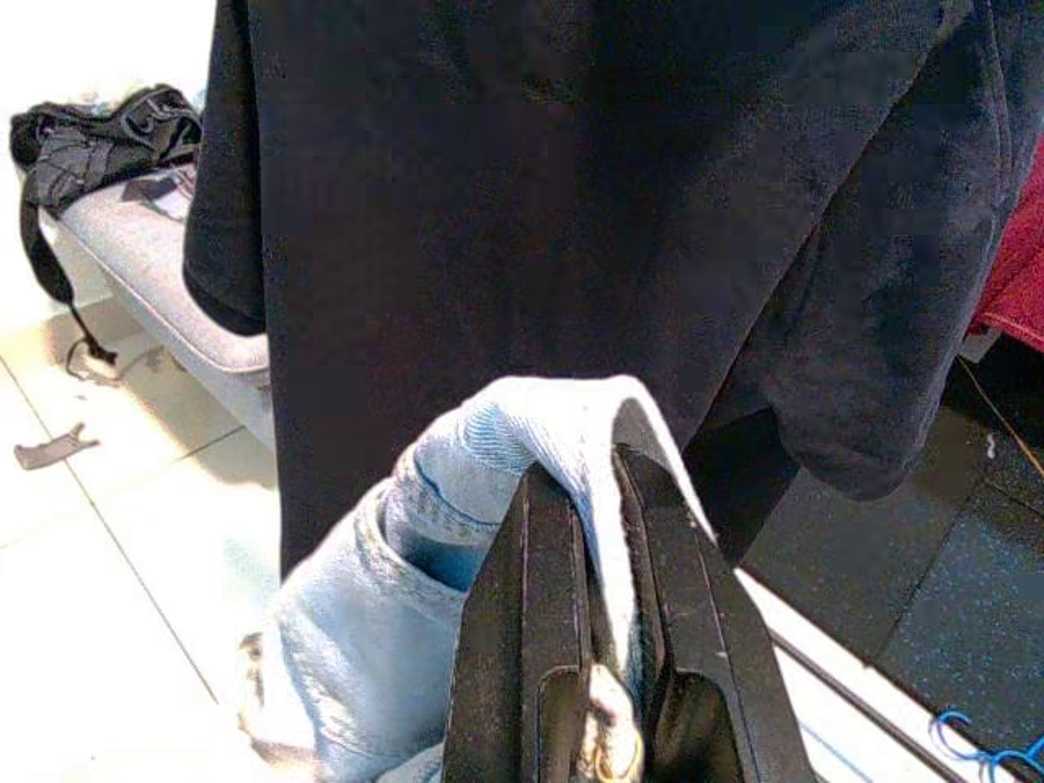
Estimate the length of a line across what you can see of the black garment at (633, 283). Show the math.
Real size ≈ 42.3 cm
Endpoints: (190, 283), (981, 283)
Apparent size = 981 − 190 = 791 px
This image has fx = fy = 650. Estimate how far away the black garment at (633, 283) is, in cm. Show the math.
Distance = focal length × real size ÷ apparent size = 650 × 42.3 ÷ 791 = 34.8 cm
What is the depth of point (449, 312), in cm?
36.9
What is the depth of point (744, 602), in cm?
7.4
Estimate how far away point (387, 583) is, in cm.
12.5
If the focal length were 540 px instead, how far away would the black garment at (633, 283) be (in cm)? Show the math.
Distance = focal length × real size ÷ apparent size = 540 × 42.3 ÷ 791 = 28.9 cm
